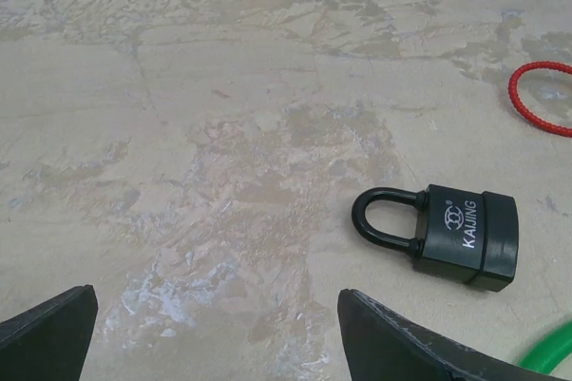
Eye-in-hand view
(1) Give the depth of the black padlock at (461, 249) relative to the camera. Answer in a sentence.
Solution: The z-distance from the camera to the black padlock at (461, 249) is 22.0 centimetres.
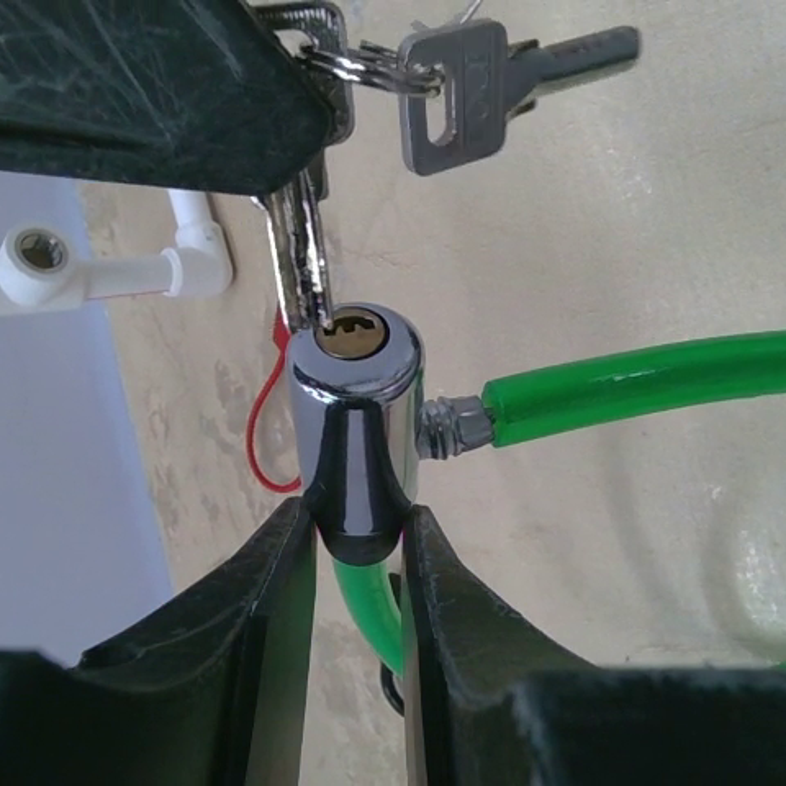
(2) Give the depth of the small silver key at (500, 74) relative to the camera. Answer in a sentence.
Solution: The z-distance from the camera to the small silver key at (500, 74) is 9.7 centimetres.
